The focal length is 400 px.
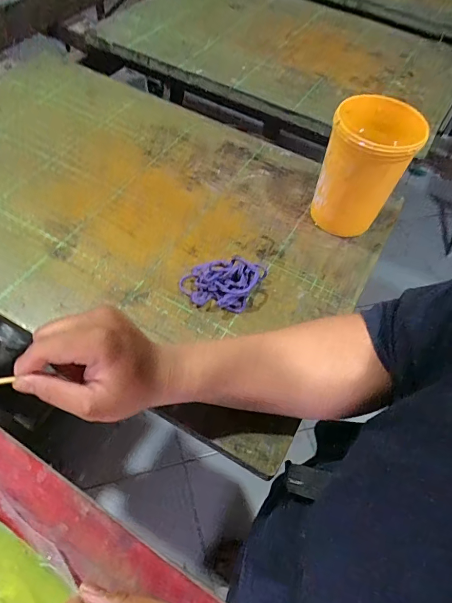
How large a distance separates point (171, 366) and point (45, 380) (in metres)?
0.086

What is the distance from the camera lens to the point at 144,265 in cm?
43.0

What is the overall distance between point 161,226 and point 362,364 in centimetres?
27.5

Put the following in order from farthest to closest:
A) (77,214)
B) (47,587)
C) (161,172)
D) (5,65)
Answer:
(5,65) > (161,172) > (77,214) > (47,587)

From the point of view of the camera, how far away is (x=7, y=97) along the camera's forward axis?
589mm

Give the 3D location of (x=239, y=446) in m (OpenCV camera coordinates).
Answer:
(0.011, 0.120, 0.328)

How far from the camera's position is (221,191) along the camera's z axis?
0.515 metres

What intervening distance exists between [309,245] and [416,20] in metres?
0.874

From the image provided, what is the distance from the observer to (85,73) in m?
0.644

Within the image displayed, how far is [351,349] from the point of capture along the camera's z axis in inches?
12.60

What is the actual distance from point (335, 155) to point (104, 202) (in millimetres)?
263

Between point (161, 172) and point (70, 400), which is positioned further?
point (161, 172)

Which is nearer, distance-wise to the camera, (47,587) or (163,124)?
(47,587)

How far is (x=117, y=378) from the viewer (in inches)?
10.28

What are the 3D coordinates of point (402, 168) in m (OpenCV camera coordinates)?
(0.173, -0.130, 0.406)

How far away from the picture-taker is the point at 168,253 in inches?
17.39

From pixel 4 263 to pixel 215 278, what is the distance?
220mm

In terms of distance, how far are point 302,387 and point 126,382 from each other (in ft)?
0.445

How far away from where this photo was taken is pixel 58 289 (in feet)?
1.312

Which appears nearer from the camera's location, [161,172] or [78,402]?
[78,402]

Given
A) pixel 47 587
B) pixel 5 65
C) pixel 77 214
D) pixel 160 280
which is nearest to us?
pixel 47 587

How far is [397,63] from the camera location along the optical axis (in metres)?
0.861

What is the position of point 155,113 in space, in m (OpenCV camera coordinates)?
(-0.102, -0.269, 0.588)
